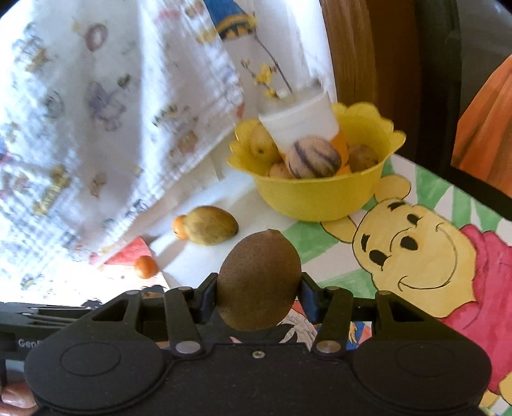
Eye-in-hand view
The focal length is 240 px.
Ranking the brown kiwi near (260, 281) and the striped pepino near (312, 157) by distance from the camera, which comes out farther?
The striped pepino, by depth.
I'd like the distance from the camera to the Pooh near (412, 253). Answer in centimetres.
The Pooh near (412, 253) sits about 23.0 cm away.
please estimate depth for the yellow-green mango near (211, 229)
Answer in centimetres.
28.8 cm or so.
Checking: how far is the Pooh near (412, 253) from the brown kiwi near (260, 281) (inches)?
It's about 8.3 in.
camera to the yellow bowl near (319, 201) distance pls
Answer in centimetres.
The yellow bowl near (319, 201) sits about 23.9 cm away.
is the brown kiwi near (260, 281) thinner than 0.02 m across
no
